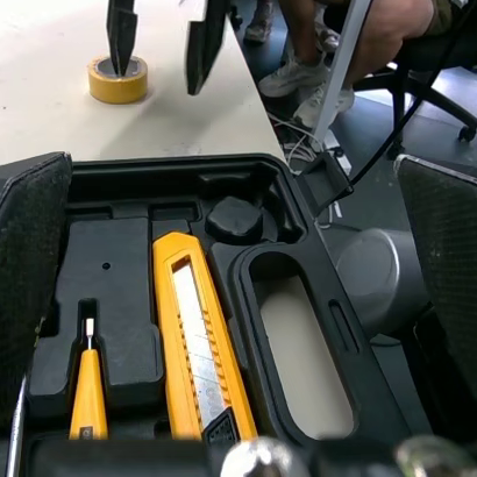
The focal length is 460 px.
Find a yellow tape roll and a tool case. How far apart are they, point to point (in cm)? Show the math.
Yellow tape roll: at (109, 87), depth ≈ 37.8 cm
Tool case: at (78, 237), depth ≈ 22.9 cm
Offset in the image plane ≈ 11.1 cm
Depth offset = 37.8 - 22.9 = 14.9 cm
Straight-line distance = √(offset in the image plane² + depth offset²) = √(11.1² + 14.9²) = 18.6 cm
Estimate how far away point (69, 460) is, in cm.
4.5
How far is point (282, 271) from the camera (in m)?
0.228
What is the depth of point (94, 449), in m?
0.045
